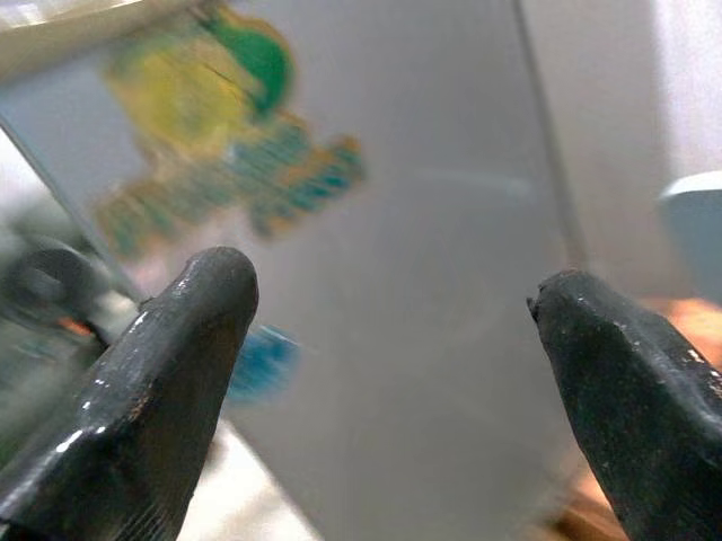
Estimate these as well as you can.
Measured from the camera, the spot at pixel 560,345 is 3.4 in away.
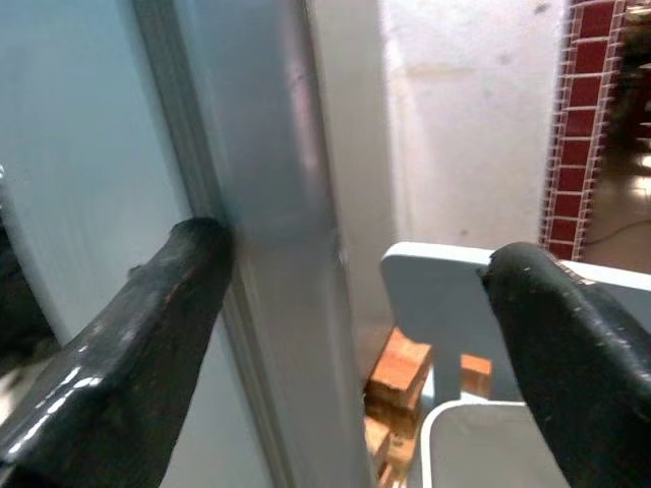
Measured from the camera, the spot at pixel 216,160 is 3.6 in away.
